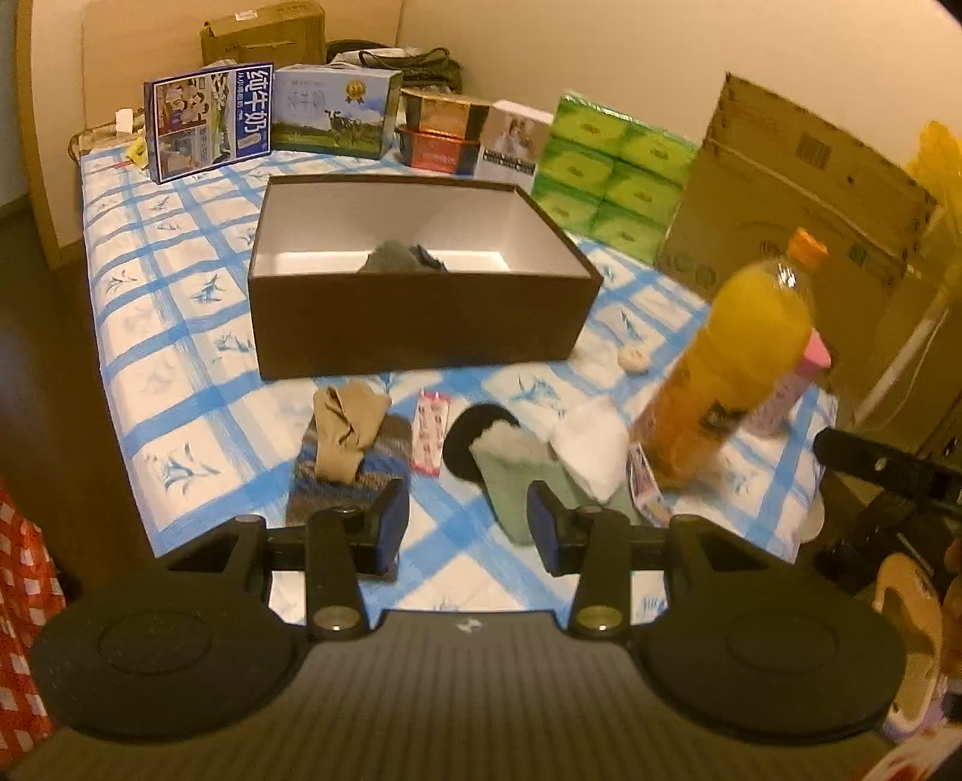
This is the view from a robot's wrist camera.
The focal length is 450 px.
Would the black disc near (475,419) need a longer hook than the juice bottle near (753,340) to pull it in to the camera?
yes
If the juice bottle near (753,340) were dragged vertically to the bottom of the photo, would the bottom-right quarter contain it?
yes
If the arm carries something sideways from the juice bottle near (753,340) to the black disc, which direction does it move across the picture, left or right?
left
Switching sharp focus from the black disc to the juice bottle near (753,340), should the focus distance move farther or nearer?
nearer
